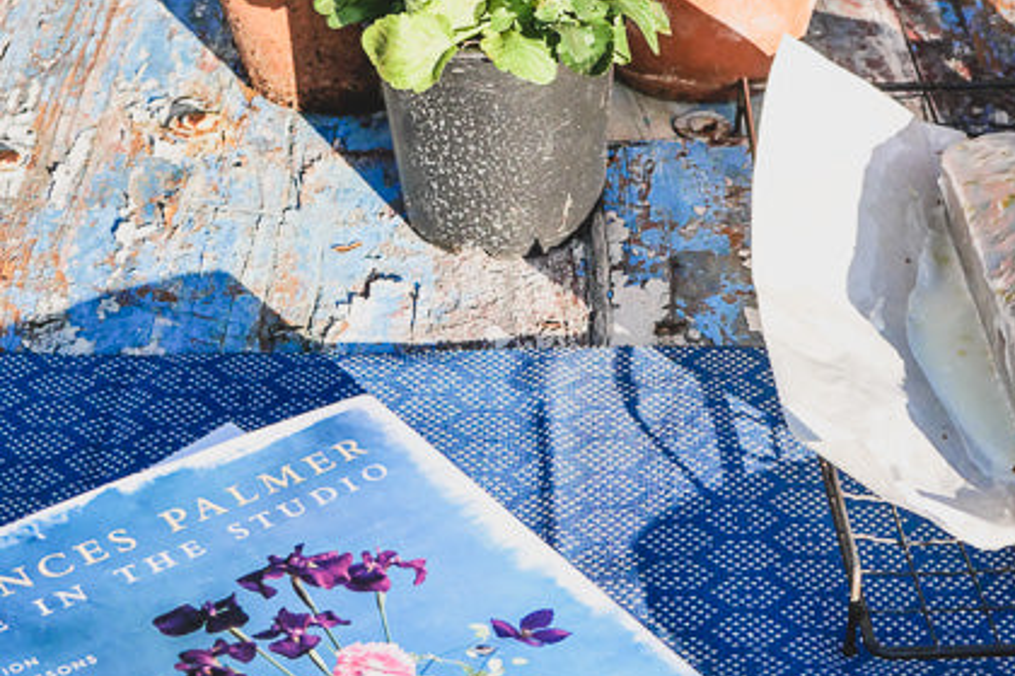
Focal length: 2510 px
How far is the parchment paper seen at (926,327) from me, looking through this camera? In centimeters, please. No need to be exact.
110 cm

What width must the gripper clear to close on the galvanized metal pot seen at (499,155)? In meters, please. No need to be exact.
0.10 m

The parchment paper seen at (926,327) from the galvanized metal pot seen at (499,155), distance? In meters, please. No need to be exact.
0.21 m

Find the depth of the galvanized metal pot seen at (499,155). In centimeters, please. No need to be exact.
116 cm

